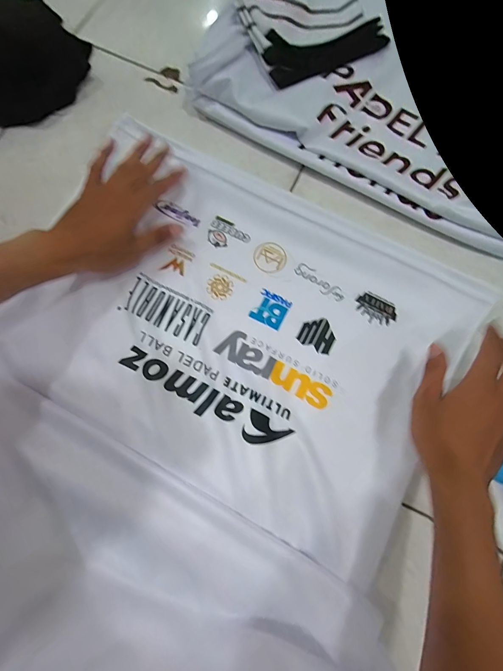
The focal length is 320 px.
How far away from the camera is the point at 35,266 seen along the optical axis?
0.327 m

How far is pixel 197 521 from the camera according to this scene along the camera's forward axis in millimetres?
356

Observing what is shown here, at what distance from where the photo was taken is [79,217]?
34.8cm

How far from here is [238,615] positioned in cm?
31.6

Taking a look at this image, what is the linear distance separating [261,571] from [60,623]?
0.632ft

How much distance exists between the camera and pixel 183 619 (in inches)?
12.38

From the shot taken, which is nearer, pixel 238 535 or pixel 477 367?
pixel 477 367

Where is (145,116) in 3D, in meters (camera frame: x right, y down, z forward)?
(-0.155, -0.321, 0.473)

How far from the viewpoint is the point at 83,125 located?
18.07 inches

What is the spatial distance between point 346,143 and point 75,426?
0.486 meters

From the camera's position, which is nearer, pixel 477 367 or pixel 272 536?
pixel 477 367

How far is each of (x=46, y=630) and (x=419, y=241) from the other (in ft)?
1.906

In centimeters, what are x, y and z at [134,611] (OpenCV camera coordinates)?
(-11.5, 27.0, 31.6)

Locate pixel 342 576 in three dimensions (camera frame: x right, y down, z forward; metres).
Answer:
(0.093, 0.245, 0.329)

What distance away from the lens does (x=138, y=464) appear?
363 mm

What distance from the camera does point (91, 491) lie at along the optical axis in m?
0.349

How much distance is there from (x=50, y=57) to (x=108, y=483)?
648 millimetres

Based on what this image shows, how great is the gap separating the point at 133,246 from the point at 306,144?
0.262 m

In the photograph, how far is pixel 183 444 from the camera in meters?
0.374

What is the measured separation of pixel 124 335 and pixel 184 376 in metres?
0.090

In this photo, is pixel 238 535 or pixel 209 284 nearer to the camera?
pixel 238 535
